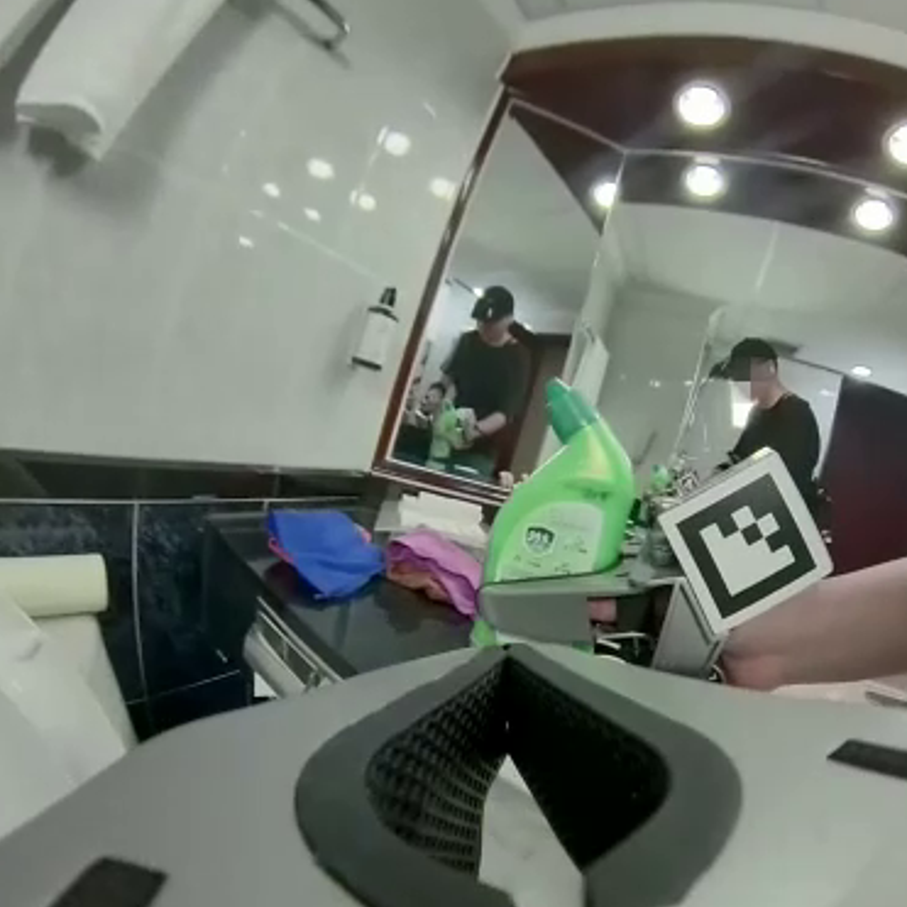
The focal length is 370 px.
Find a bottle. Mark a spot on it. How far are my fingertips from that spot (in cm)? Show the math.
Where the fingertips would meet: pixel (528, 625), depth ~ 11.0 cm
Bottle: pixel (561, 517), depth ~ 21.7 cm
Forward = object depth - fingertip depth = 21.7 - 11.0 = 10.7 cm
Right of the fingertips ~ 2.7 cm
Down from the fingertips ~ -1.7 cm
Distance = sqrt(forward**2 + right**2 + down**2) = sqrt(10.7**2 + 2.7**2 + (-1.7)**2) = 11.2 cm
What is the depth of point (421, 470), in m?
0.88
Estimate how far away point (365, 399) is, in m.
0.76
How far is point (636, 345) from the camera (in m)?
2.12
